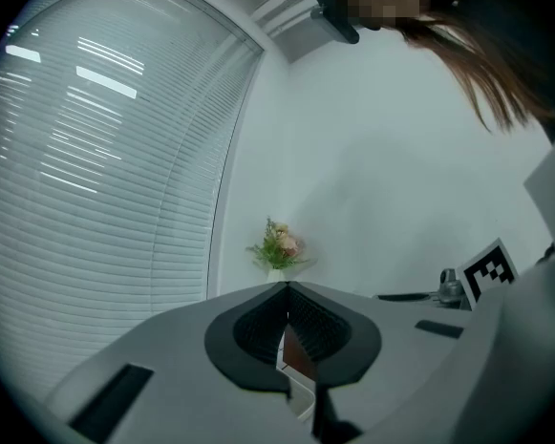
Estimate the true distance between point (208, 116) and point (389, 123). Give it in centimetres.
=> Straight line: 68.1 centimetres.
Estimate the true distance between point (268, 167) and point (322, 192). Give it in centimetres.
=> Straight line: 26.0 centimetres.
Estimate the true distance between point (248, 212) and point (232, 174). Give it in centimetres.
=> Straight line: 14.7 centimetres.
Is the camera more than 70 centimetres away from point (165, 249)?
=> No
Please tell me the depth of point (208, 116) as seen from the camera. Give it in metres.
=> Estimated at 0.424 metres.
